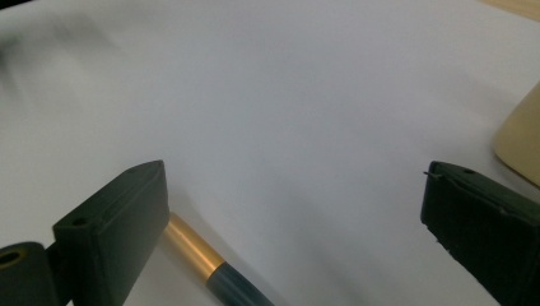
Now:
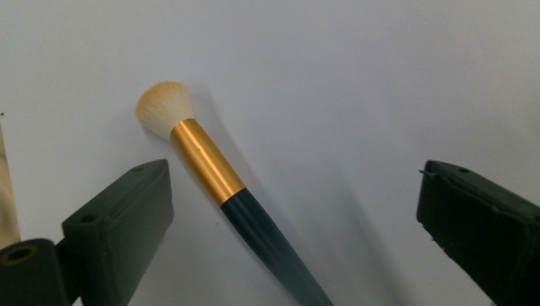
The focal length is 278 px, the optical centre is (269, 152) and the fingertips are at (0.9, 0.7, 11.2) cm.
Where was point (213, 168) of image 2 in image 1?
[194, 250]
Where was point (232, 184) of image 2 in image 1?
[213, 260]
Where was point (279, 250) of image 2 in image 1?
out of view
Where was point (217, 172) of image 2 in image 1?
[198, 252]
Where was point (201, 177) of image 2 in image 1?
[184, 260]
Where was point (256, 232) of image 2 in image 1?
[242, 301]
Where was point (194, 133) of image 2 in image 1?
[174, 222]
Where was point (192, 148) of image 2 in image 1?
[174, 235]
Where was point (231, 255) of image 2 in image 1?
out of view
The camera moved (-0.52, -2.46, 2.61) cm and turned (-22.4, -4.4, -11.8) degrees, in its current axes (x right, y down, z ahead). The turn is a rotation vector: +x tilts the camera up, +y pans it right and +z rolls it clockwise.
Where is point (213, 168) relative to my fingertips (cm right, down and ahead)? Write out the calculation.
Match in image 1: (194, 250)
Lens distortion: small
Without the rotation = (194, 250) rotated by (22.4, 4.4, 11.8) degrees = (213, 124)
Shift in y = 124 − 168 = -44 px
Pixels from centre = 124 − 152 = -28 px
Depth = (focal length × move down − pixels from centre × move ahead) ÷ shift = (278 × (-2.46) − (-28) × 2.61) ÷ (-44) = (-683.88 − (-73.08)) ÷ (-44) = -610.8 ÷ (-44) = 13.9 cm
Right of the camera = (x − centre x) × depth ÷ focal length = (213 − 269) × 13.9 ÷ 278 = -2.8 cm
Down from the camera = (y − centre y) × depth ÷ focal length = (168 − 152) × 13.9 ÷ 278 = 0.8 cm
From the fingertips = (right, down, depth) − fingertips = (-2.8, 0.8, 13.9) − (0.9, 0.7, 11.2) = (-3.7, 0.1, 2.7) cm
Is that point where the fingertips would close? no
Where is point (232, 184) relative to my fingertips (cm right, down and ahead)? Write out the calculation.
Match in image 1: (213, 260)
Lens distortion: small
Without the rotation = (213, 260) rotated by (22.4, 4.4, 11.8) degrees = (229, 136)
Shift in y = 136 − 184 = -48 px
Pixels from centre = 136 − 152 = -16 px
Depth = (focal length × move down − pixels from centre × move ahead) ÷ shift = (278 × (-2.46) − (-16) × 2.61) ÷ (-48) = (-683.88 − (-41.76)) ÷ (-48) = -642.12 ÷ (-48) = 13.4 cm
Right of the camera = (x − centre x) × depth ÷ focal length = (232 − 269) × 13.4 ÷ 278 = -1.8 cm
Down from the camera = (y − centre y) × depth ÷ focal length = (184 − 152) × 13.4 ÷ 278 = 1.5 cm
From the fingertips = (right, down, depth) − fingertips = (-1.8, 1.5, 13.4) − (0.9, 0.7, 11.2) = (-2.7, 0.8, 2.2) cm
Is that point where the fingertips would close? no
